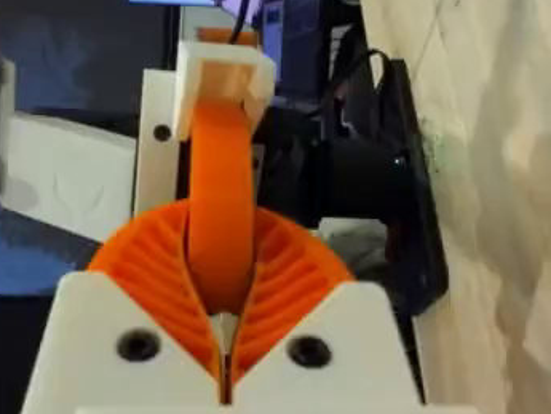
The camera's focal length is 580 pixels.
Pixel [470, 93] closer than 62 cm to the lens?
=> yes
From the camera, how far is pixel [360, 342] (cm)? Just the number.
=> 11.8
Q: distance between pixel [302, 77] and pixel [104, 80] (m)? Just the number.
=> 2.085
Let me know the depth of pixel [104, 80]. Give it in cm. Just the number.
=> 275.1
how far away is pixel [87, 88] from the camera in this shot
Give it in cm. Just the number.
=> 273.4
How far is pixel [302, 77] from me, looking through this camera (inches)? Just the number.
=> 35.5
